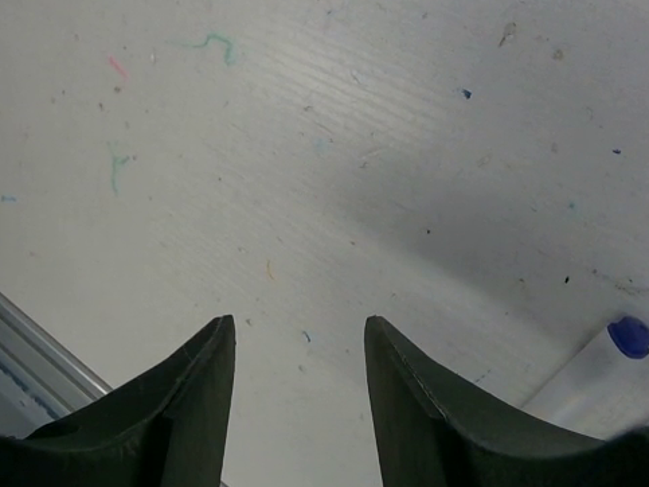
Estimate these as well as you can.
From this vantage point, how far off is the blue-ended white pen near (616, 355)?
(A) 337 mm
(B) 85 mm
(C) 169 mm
C
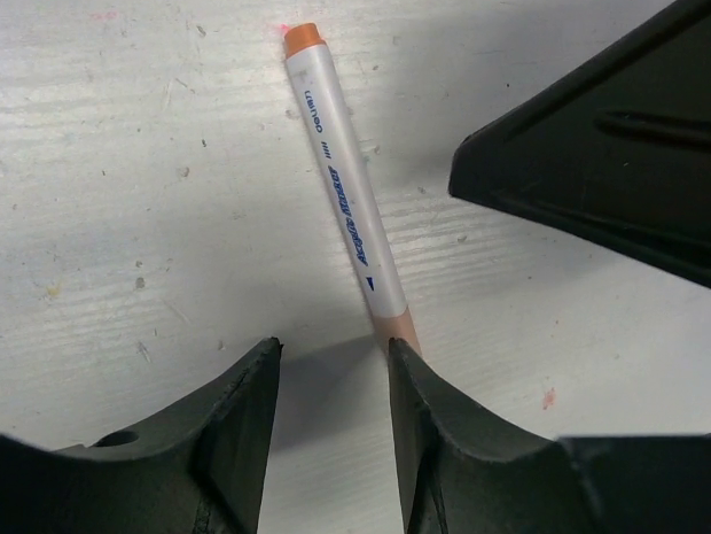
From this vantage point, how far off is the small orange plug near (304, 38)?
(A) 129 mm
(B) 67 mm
A
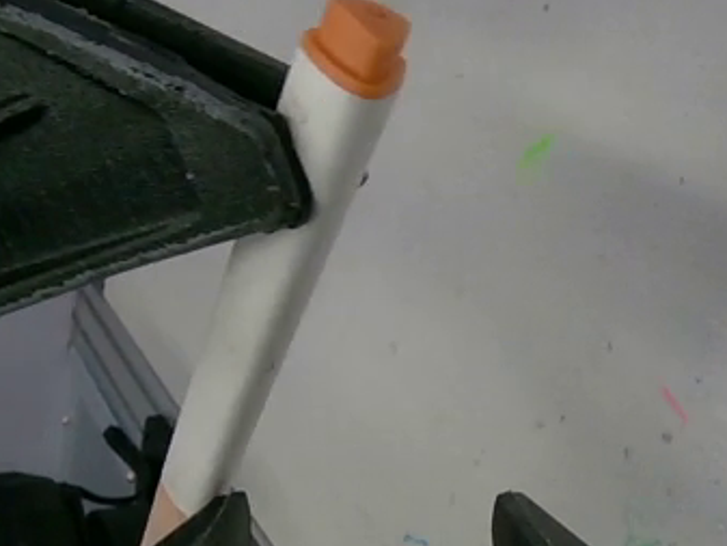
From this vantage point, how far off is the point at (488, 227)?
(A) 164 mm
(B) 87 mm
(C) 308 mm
C
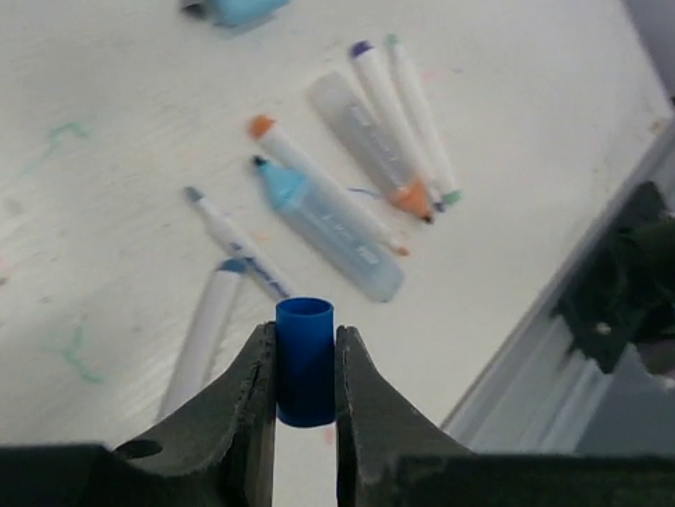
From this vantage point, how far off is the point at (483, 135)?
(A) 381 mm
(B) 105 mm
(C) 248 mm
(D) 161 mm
A
